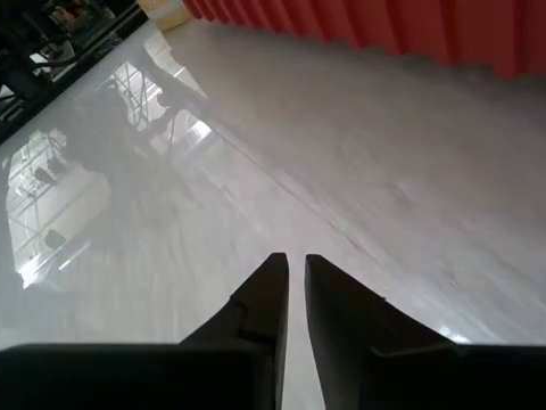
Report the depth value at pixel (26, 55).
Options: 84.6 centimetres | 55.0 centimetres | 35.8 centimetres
55.0 centimetres

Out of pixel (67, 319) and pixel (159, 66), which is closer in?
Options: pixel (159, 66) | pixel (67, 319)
pixel (67, 319)

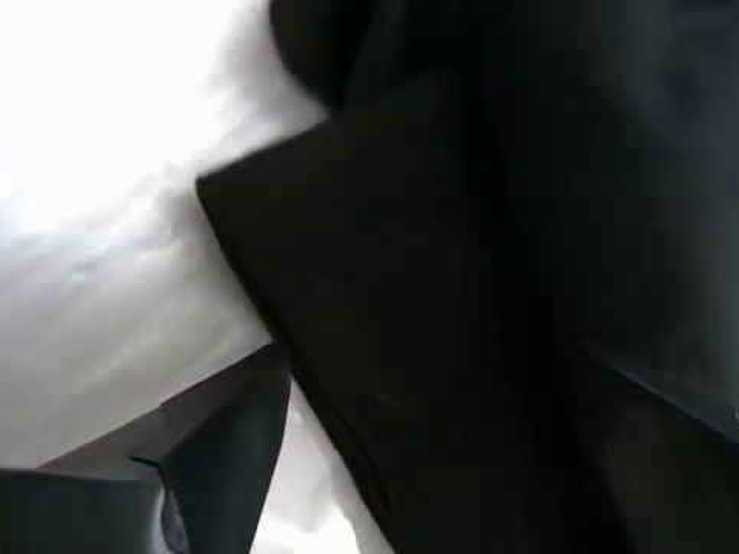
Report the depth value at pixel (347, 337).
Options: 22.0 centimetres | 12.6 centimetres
12.6 centimetres

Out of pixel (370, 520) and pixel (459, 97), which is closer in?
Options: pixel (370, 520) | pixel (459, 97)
pixel (459, 97)

